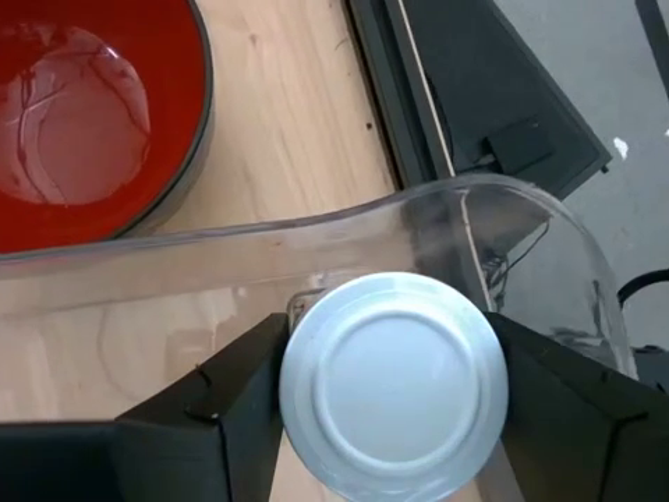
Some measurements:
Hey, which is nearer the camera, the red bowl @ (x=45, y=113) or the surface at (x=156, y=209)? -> the surface at (x=156, y=209)
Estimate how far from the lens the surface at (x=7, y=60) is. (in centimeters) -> 15.5 cm
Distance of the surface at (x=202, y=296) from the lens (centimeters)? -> 18.9 cm
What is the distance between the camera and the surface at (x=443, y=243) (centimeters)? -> 19.7 cm
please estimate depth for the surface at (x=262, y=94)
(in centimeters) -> 20.5 cm
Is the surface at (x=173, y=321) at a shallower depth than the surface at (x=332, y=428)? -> no
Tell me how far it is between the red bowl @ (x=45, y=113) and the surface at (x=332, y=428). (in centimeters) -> 15.1 cm
